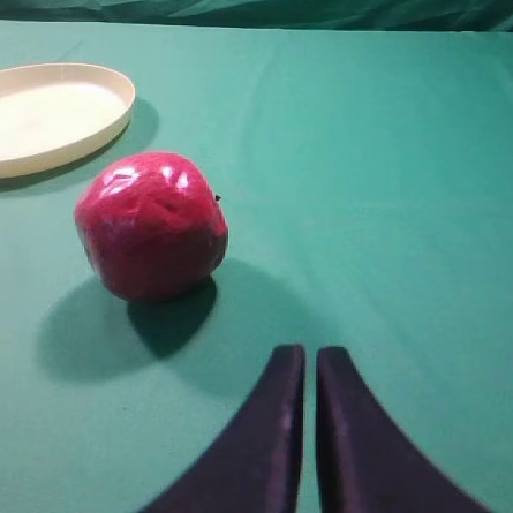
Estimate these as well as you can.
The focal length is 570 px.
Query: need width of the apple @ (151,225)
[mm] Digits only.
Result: 71
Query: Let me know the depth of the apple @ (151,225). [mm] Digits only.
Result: 275
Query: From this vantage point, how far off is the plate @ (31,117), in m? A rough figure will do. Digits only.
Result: 0.51
